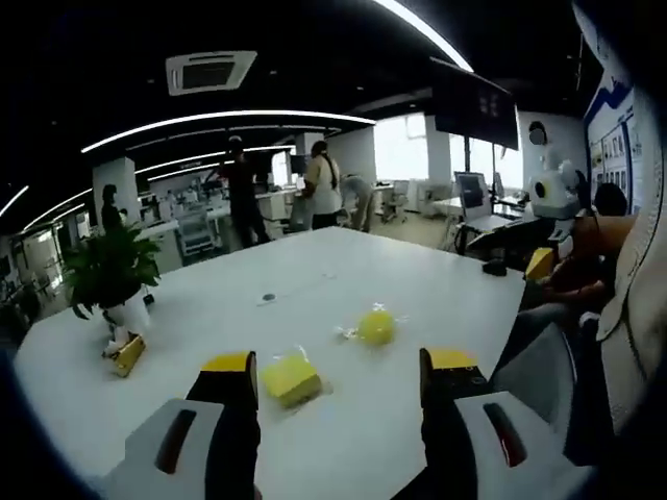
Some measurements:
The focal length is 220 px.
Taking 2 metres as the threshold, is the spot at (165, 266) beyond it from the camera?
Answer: Yes.
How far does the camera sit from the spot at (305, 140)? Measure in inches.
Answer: 241.6 inches or so.
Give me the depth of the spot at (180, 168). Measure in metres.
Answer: It's roughly 4.746 metres from the lens.
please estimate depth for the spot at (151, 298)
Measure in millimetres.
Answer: Approximately 614 millimetres.
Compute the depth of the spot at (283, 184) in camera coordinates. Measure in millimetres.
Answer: Depth: 6592 millimetres.
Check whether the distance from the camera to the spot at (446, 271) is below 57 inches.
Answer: Yes.
